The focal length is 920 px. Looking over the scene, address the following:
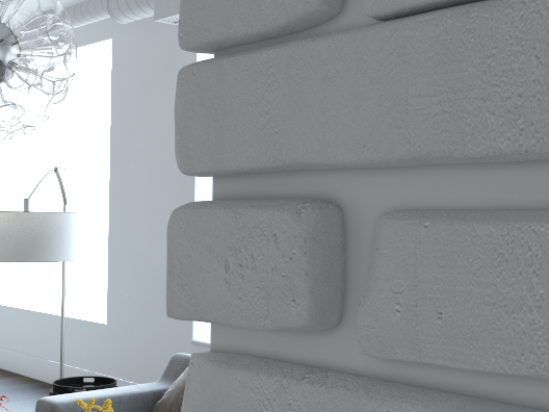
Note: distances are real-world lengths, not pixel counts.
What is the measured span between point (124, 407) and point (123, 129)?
9.65ft

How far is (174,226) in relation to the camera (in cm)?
49

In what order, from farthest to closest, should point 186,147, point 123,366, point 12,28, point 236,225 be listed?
point 123,366 → point 12,28 → point 186,147 → point 236,225

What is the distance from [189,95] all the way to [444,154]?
17 centimetres

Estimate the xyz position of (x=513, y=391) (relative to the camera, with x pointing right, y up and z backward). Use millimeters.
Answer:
(92, -72, -358)

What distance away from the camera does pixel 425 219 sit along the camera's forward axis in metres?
0.38

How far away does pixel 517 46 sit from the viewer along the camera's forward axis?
1.10 feet

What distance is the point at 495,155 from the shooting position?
13.7 inches

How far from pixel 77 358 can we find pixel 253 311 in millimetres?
7525

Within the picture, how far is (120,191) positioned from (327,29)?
6.91 m

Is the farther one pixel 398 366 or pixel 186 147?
pixel 186 147

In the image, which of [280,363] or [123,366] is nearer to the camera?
[280,363]

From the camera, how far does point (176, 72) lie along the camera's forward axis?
668 cm

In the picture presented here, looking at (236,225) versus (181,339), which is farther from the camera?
(181,339)

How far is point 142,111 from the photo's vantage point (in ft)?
23.0

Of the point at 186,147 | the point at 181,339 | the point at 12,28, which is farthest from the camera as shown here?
the point at 181,339

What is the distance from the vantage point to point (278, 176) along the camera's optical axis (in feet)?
1.53

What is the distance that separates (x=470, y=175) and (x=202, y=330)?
246 inches

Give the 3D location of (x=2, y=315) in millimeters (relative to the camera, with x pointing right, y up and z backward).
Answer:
(-2573, -1035, -8792)

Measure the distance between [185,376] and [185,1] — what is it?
4.40 metres

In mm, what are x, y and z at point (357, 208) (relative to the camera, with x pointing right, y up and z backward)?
(38, -1, -423)

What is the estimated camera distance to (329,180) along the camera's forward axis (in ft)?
1.43

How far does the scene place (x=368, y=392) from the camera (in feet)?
1.31
